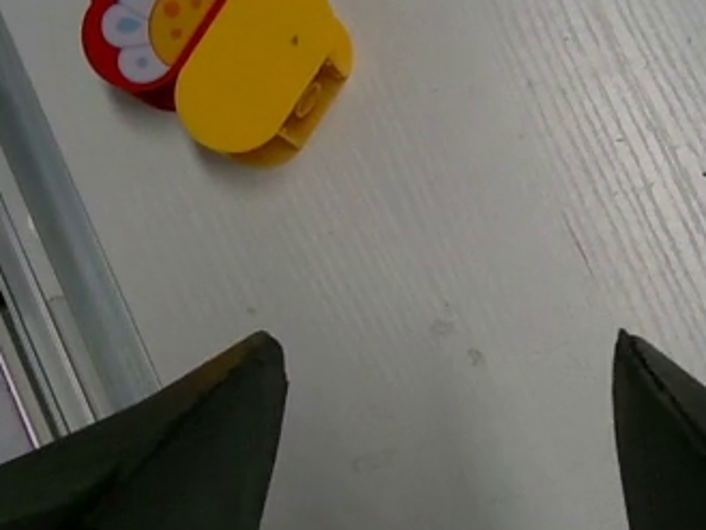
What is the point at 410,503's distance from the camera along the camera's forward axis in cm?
29.4

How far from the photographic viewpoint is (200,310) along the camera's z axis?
312 millimetres

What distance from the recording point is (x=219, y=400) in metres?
0.119

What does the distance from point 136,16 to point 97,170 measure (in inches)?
2.46

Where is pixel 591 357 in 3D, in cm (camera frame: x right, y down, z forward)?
(8.3, 3.2, 28.4)

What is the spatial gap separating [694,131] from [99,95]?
0.705 feet

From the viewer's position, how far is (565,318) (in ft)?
0.940

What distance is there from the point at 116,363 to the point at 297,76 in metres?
0.124

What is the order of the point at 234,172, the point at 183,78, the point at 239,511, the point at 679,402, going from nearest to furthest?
the point at 679,402 → the point at 239,511 → the point at 183,78 → the point at 234,172

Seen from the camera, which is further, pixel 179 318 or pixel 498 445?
pixel 179 318

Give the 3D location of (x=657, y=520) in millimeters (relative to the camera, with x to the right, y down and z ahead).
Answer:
(42, 35, 111)

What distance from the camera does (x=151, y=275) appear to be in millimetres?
316

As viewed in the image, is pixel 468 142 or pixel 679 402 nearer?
pixel 679 402

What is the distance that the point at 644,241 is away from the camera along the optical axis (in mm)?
282

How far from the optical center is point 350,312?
30.1cm

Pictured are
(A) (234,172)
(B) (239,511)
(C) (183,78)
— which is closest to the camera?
(B) (239,511)

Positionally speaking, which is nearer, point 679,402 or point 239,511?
point 679,402

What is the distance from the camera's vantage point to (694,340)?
27.7cm

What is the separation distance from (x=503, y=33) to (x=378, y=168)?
0.066 meters

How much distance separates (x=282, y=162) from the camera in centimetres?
30.7

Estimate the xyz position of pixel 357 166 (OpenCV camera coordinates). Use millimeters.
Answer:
(2, -35, 303)

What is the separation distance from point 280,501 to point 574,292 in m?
0.127

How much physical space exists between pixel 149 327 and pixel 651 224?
0.599ft
